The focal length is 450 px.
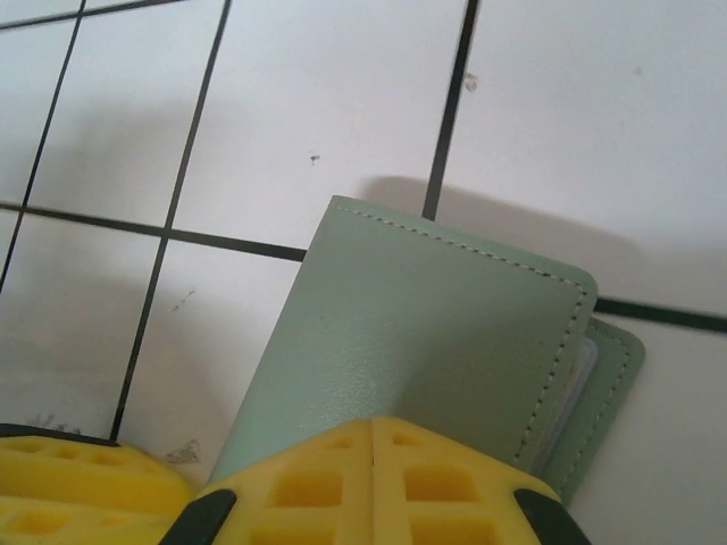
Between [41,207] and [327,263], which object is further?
[41,207]

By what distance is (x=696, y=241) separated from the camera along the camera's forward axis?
96 mm

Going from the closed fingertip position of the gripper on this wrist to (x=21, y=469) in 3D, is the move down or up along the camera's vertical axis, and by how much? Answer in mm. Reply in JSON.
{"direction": "down", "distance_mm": 18}

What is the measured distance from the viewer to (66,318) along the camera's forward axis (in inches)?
7.23

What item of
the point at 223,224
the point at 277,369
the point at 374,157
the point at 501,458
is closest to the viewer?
the point at 501,458

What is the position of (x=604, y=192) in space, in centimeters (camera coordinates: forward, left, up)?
(10.6, -5.7, 2.0)

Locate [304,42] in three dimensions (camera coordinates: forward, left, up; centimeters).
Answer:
(15.4, 2.0, 8.1)

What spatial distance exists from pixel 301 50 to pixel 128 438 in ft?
0.488

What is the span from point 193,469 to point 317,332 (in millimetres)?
75

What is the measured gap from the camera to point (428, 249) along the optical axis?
0.100 metres

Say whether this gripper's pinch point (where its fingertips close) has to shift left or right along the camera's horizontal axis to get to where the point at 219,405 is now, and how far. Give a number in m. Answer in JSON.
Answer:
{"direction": "left", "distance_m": 0.048}

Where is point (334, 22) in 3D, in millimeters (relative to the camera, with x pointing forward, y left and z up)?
(150, 10, 86)

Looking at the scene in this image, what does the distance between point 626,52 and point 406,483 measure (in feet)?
0.367

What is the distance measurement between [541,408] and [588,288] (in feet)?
0.082

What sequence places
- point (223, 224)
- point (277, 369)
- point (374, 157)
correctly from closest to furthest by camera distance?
point (277, 369) < point (374, 157) < point (223, 224)

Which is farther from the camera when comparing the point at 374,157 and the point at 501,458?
the point at 374,157

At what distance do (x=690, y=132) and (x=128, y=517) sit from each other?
15.7 cm

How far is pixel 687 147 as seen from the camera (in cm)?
10.0

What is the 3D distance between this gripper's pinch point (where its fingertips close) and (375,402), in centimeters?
0.9

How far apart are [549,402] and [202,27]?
18.4cm

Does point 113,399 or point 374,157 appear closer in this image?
point 374,157

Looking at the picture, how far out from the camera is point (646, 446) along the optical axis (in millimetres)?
94

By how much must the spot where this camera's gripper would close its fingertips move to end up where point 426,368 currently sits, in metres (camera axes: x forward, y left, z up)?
(0.002, -0.011, 0.015)

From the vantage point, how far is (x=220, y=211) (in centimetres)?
15.7

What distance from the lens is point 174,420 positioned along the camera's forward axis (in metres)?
0.150

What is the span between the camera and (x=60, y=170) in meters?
0.203

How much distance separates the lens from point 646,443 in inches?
3.71
